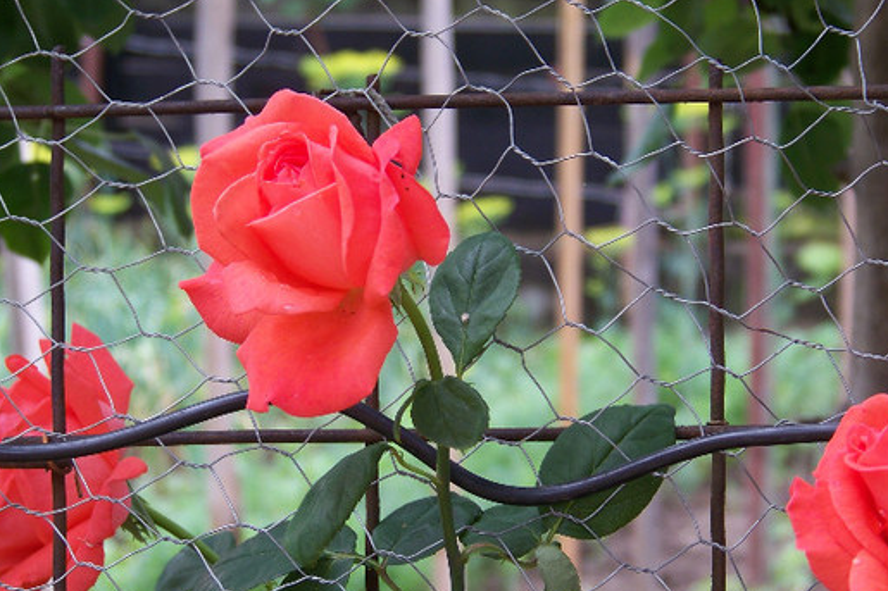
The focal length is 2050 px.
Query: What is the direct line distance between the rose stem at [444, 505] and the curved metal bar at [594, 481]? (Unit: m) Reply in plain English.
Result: It comes to 0.049 m.
